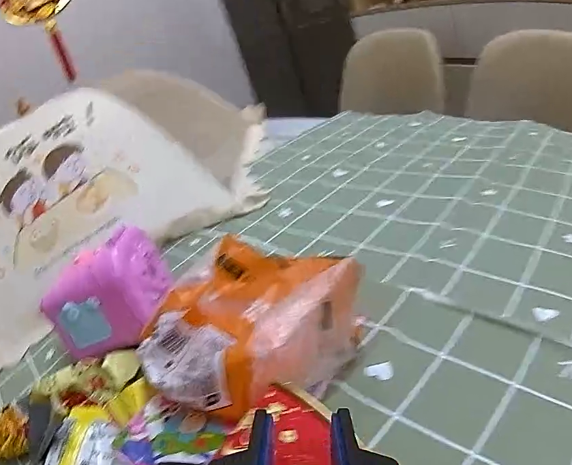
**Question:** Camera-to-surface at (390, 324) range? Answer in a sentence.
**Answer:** The camera sees the surface at (390, 324) at a depth of 26.4 cm.

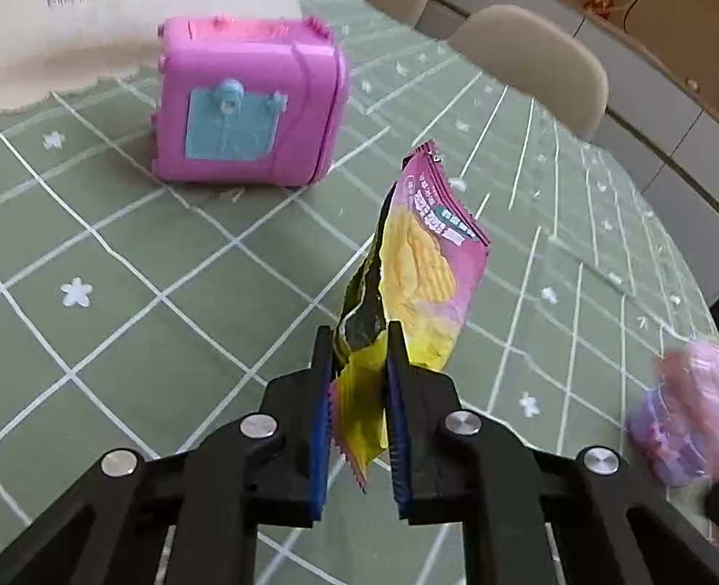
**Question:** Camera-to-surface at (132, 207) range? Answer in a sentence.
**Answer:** The camera sees the surface at (132, 207) at a depth of 19.2 cm.

